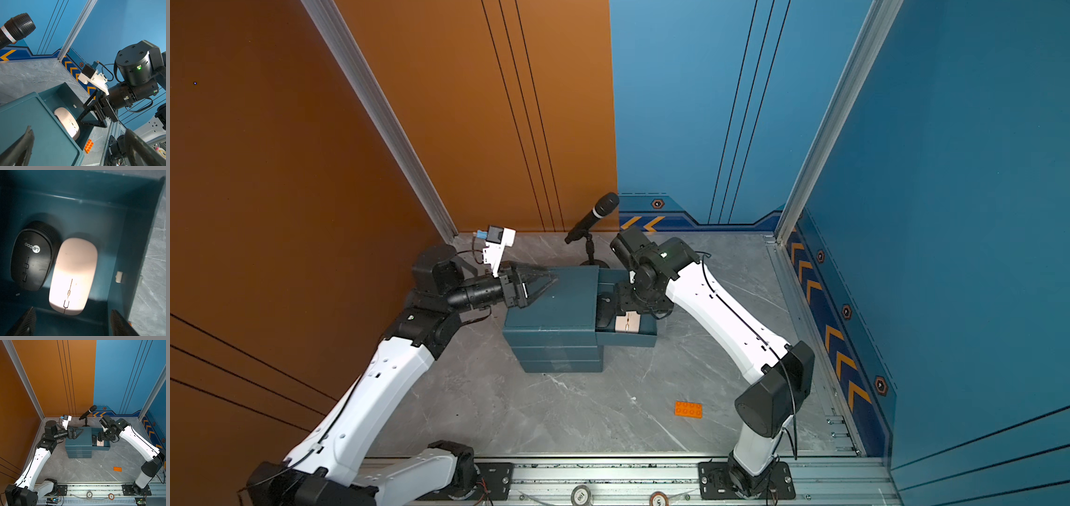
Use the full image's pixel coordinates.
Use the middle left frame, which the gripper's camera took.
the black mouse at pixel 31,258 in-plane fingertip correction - left 6.2 centimetres / up 2.6 centimetres
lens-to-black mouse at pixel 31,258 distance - 13.6 centimetres
